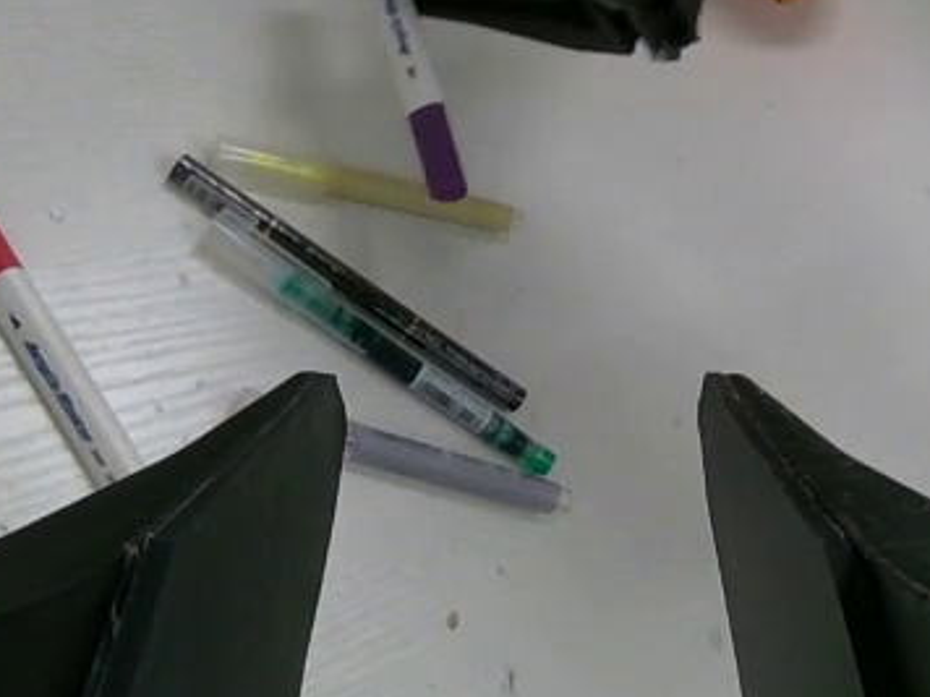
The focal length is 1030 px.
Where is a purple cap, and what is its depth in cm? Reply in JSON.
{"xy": [432, 134], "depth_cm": 33.7}
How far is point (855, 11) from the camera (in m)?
0.63
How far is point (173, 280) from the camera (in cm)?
31.4
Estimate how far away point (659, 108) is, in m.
0.48
